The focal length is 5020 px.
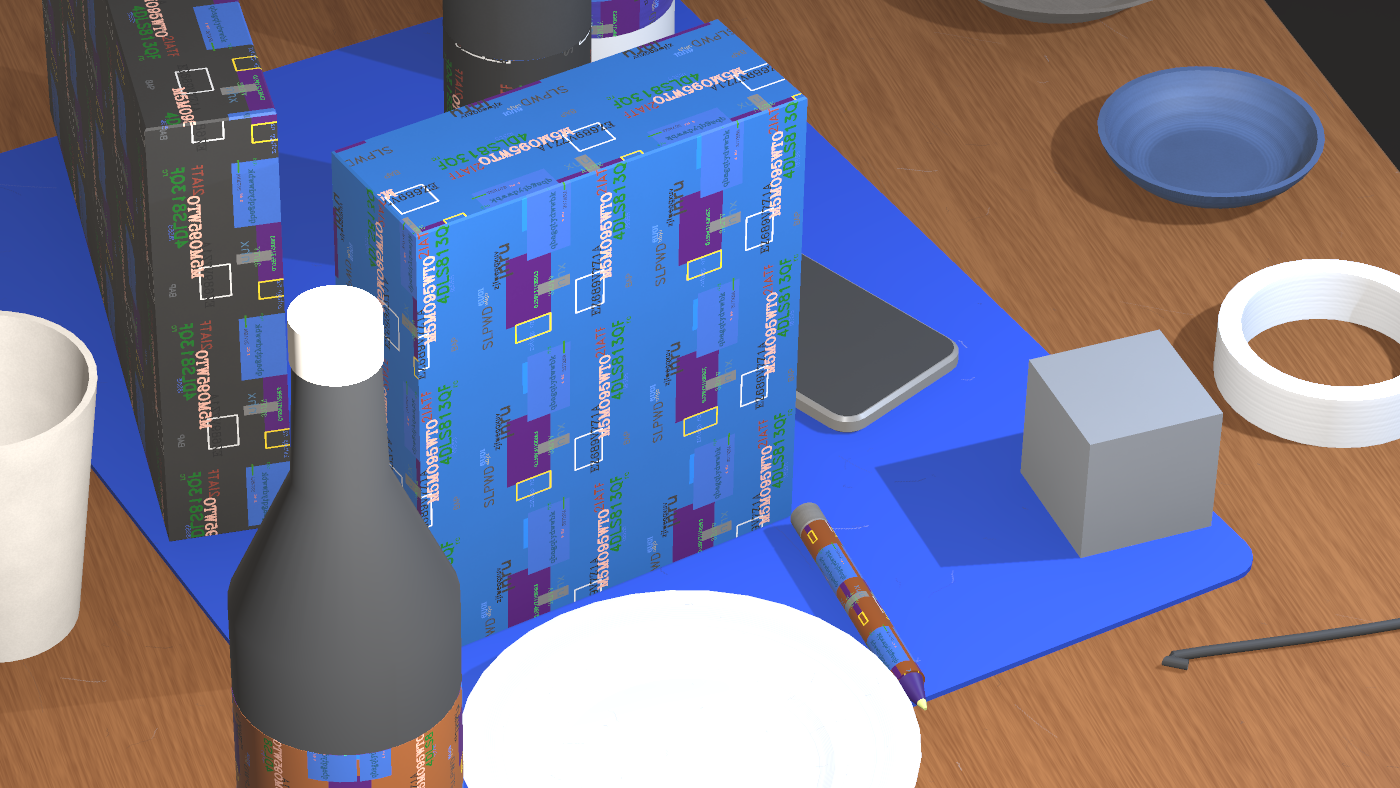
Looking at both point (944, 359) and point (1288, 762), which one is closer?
point (1288, 762)

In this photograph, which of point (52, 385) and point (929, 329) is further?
point (929, 329)

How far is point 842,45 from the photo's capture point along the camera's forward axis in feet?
7.29

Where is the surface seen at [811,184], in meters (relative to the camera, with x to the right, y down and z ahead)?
(0.047, -0.089, 2.134)

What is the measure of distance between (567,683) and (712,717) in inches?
2.19

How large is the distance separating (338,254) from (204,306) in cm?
7.2

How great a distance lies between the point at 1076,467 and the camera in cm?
192.7

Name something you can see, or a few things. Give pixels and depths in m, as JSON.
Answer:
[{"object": "block", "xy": [1120, 443], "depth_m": 1.914}, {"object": "bottle", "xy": [344, 588], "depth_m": 1.599}]

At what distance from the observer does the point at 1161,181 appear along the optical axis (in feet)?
7.02

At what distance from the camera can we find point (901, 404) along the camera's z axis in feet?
6.62

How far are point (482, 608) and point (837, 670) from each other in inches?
5.37

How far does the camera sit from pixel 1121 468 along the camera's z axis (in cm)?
192.2

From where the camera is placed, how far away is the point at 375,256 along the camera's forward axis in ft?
5.91

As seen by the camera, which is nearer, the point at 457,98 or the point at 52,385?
the point at 52,385

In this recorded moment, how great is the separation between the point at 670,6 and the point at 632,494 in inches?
13.26

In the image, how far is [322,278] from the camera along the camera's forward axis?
2076mm

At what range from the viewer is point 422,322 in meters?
1.79

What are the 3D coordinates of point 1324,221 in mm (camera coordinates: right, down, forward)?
(264, -73, 2125)
